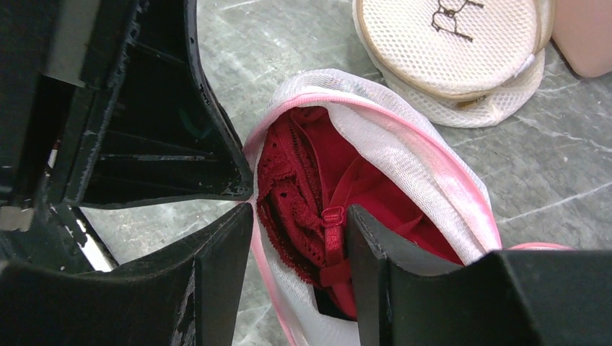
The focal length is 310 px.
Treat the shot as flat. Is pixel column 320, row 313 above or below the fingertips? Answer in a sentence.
Pixel column 320, row 313 appears below the fingertips in the shot.
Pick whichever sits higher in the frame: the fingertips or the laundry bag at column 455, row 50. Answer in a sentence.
The laundry bag at column 455, row 50 is higher in the frame.
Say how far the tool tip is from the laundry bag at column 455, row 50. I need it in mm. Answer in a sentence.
The separation between the fingertips and the laundry bag at column 455, row 50 measures 200 mm.
